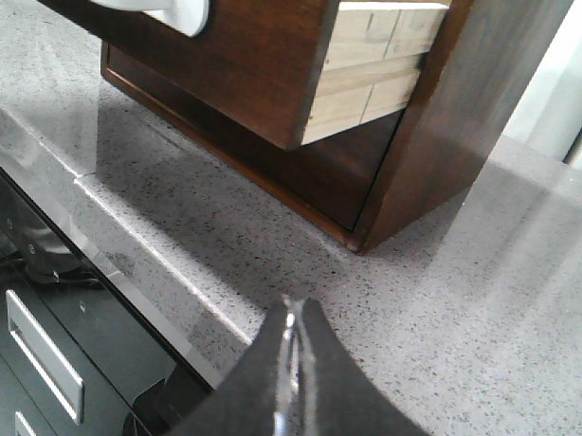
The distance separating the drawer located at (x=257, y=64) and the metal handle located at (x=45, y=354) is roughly 0.457 metres.
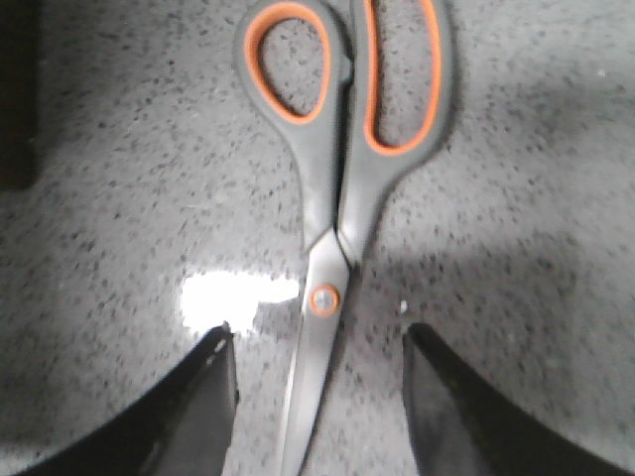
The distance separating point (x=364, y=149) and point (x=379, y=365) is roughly 0.079 metres.
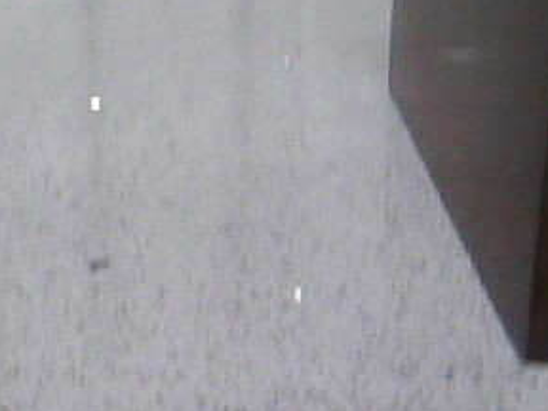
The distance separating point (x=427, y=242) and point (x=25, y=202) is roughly 0.166 metres.
